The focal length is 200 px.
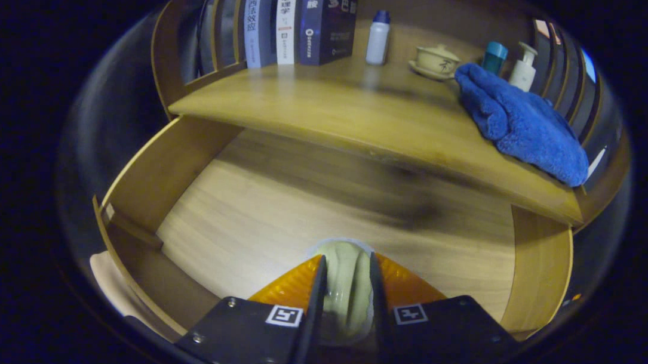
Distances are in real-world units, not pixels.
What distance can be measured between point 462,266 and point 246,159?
328 mm

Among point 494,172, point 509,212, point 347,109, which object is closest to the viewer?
point 494,172

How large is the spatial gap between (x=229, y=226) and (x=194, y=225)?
57 mm

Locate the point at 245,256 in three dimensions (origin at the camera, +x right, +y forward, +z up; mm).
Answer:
(-86, 182, -89)

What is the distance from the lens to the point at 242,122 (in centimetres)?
15.3

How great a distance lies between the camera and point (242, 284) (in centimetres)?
16.0

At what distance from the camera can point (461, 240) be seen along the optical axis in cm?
17.9

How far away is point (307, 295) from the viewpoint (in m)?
0.086

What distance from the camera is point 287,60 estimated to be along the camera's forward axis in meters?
0.271

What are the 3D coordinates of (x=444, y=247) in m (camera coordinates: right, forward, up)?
(0.132, 0.177, -0.085)

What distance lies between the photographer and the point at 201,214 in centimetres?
21.7

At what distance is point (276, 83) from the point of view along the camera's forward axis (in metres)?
0.205

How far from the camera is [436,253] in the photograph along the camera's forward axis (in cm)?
17.4

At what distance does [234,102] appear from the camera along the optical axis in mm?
174

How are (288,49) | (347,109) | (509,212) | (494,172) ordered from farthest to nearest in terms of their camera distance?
1. (288,49)
2. (509,212)
3. (347,109)
4. (494,172)

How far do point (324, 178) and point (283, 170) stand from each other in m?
0.057

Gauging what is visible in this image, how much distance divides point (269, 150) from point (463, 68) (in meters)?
0.315

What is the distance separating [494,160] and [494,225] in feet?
0.488

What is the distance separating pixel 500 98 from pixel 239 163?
0.331m

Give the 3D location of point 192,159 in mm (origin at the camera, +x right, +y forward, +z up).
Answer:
(-197, 239, 39)

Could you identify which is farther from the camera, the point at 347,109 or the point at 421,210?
the point at 421,210

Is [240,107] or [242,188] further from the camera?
[242,188]

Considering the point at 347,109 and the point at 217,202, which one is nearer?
the point at 347,109
